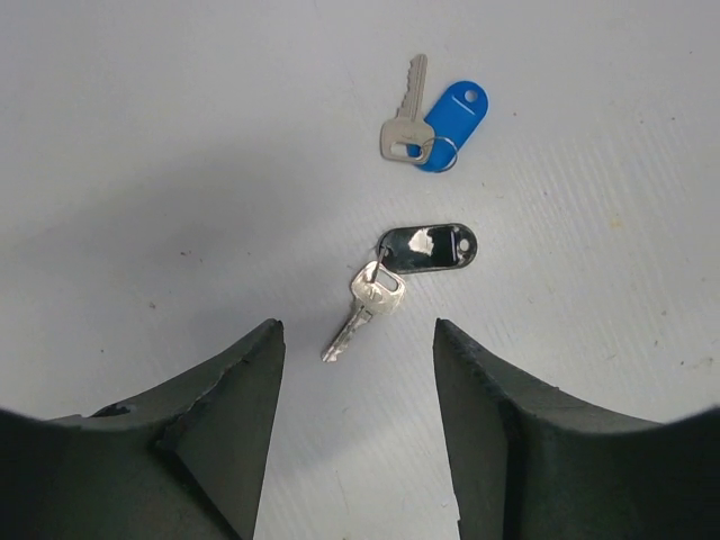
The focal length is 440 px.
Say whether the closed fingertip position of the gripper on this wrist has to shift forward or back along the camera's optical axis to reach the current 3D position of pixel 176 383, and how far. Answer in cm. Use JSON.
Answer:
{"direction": "back", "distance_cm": 5.9}

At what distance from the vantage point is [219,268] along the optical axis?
0.20 meters

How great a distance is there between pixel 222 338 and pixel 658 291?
223mm

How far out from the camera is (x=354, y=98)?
204 mm

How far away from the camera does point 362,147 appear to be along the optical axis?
0.675 feet

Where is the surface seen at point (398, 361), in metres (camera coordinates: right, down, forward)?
(0.018, 0.042, 0.213)

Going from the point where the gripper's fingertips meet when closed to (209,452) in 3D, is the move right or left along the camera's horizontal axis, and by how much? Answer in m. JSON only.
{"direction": "left", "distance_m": 0.027}

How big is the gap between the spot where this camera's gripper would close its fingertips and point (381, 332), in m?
0.06

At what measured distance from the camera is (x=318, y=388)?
0.682 feet

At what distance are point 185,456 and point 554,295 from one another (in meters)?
0.20

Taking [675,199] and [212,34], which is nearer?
[212,34]

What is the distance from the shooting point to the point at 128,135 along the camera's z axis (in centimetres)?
19.2

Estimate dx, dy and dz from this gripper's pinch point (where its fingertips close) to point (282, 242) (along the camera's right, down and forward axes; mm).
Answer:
(-36, -33, 53)

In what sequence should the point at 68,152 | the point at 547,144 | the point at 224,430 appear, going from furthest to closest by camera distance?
the point at 547,144
the point at 68,152
the point at 224,430

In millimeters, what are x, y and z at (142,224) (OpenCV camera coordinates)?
(-97, -22, 194)

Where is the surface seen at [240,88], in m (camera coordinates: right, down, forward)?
(-0.054, -0.084, 0.197)

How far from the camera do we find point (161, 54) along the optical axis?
0.630ft

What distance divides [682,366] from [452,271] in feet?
0.46

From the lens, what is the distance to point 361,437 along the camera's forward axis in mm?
212

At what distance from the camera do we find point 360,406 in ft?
0.69

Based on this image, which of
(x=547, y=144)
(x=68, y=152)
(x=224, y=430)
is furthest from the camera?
(x=547, y=144)

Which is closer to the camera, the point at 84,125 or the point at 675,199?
the point at 84,125

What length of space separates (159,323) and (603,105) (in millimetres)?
240

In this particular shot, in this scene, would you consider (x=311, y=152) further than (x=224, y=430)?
Yes

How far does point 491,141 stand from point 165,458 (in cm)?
20.0

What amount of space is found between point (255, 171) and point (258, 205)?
0.01m

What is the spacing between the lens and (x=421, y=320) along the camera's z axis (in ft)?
0.70
